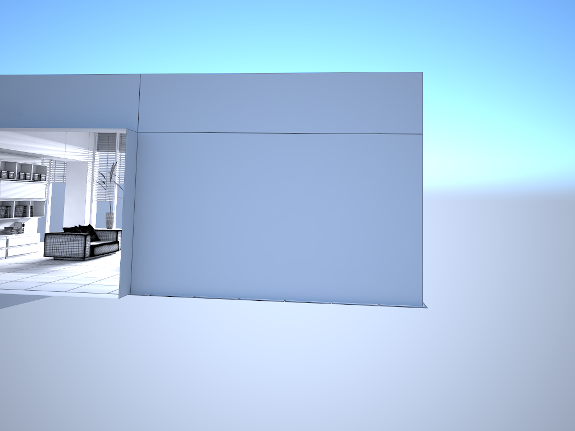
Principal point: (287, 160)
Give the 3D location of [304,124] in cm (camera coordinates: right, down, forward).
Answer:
(23, -49, 669)

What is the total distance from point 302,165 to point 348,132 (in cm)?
76

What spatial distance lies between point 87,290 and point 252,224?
2504mm

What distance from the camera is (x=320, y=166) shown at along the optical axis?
6.62 meters

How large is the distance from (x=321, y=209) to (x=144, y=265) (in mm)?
2547

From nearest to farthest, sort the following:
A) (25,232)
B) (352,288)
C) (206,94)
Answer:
(352,288) → (206,94) → (25,232)

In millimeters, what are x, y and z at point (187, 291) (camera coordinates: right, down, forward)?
(-1345, 1770, 6679)

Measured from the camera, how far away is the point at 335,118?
665cm

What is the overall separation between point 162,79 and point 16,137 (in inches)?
204

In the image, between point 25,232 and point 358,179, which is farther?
point 25,232

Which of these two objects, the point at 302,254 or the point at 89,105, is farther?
the point at 89,105

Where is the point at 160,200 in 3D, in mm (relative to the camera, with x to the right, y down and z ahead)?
(-1745, 553, 6821)

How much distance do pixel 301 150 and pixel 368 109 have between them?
3.47 feet

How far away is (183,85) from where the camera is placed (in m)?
6.92

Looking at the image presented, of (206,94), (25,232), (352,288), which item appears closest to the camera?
(352,288)

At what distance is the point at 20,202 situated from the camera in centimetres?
1133

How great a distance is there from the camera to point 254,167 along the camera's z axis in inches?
264

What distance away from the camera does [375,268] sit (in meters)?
6.43

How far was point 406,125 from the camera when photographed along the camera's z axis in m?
6.54

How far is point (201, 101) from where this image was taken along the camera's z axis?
687cm

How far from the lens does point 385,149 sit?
6547 mm

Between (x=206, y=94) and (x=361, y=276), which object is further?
(x=206, y=94)

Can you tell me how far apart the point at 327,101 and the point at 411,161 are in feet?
4.49
